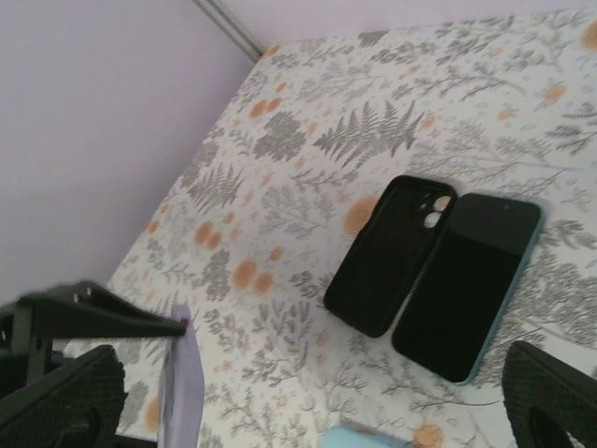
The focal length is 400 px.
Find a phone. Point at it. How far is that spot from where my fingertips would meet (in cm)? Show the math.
Where the fingertips would meet: at (316, 369), depth ~ 9.5 cm
Phone: at (465, 288), depth ~ 30.6 cm
Ahead = object depth - fingertip depth = 30.6 - 9.5 = 21.1 cm
Right of the fingertips ~ 11.8 cm
Down from the fingertips ~ 1.3 cm
Total distance = sqrt(ahead**2 + right**2 + down**2) = sqrt(21.1**2 + 11.8**2 + 1.3**2) = 24.2 cm
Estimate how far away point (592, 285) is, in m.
0.260
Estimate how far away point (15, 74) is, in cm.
63.2
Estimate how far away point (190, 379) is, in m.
0.224
